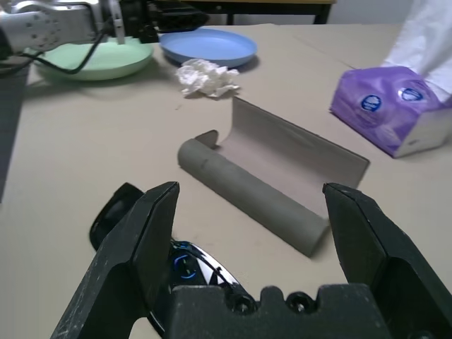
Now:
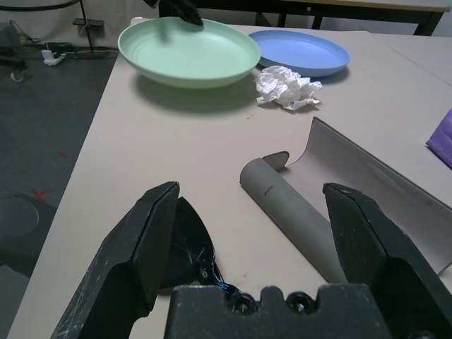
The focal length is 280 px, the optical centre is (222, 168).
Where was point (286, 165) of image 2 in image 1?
[217, 143]
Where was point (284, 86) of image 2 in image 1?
[205, 76]
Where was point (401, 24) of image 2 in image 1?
[301, 16]
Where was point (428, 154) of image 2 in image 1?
[332, 117]
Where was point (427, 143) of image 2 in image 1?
[330, 109]
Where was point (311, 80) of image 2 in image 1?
[228, 69]
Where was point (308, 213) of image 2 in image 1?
[241, 175]
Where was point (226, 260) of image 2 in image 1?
[177, 229]
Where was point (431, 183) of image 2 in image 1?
[336, 139]
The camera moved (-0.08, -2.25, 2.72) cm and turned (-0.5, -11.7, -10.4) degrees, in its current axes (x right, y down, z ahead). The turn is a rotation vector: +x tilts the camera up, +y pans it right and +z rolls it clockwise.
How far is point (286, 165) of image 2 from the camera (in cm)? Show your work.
Same point in image 1: (217, 143)
Lens distortion: small
Without the rotation = (217, 143) rotated by (0.5, 11.7, 10.4) degrees = (279, 145)
Parallax in y = 145 - 165 = -20 px
Pixels from centre = 145 - 168 = -23 px
Depth = (focal length * move down - pixels from centre * move ahead) / parallax = (280 * (-2.25) - (-23) * 2.72) / (-20) = (-630 - (-62.56)) / (-20) = -567.44 / (-20) = 28.4 cm
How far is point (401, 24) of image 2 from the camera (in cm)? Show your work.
Same point in image 1: (301, 16)
Lens distortion: small
Without the rotation = (301, 16) rotated by (0.5, 11.7, 10.4) degrees = (398, 22)
Parallax in x = 398 - 401 = -3 px, too small to triangulate
Estimated depth: about 137.1 cm
